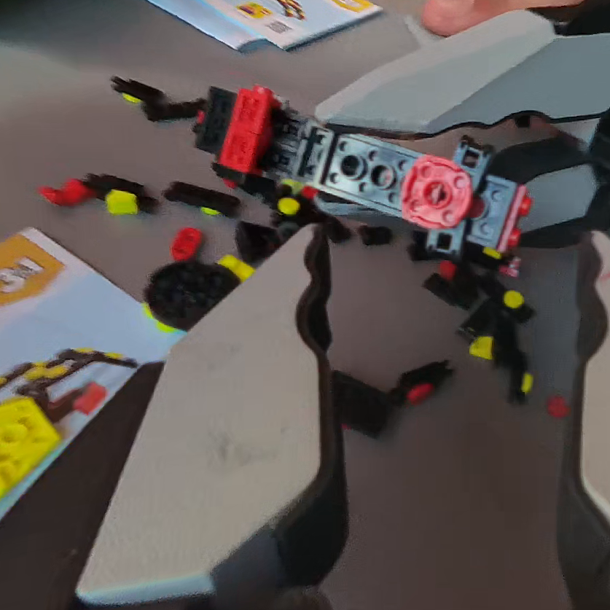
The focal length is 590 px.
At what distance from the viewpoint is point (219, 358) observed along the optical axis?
98mm

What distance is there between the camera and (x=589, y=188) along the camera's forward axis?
0.607ft

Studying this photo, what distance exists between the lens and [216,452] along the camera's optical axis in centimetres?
8.3

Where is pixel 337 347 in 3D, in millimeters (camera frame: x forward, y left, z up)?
(223, -14, -16)

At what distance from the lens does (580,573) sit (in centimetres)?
7.1

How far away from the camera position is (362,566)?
174mm

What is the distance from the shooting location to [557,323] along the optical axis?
0.784 ft

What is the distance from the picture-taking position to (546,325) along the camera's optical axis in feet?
0.783

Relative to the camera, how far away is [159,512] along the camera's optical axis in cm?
7.6

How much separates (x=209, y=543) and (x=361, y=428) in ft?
0.424

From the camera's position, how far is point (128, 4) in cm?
35.9

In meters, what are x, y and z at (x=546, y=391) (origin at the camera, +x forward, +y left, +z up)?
(0.217, -0.095, -0.035)

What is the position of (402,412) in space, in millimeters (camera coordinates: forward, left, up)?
(207, -36, -38)
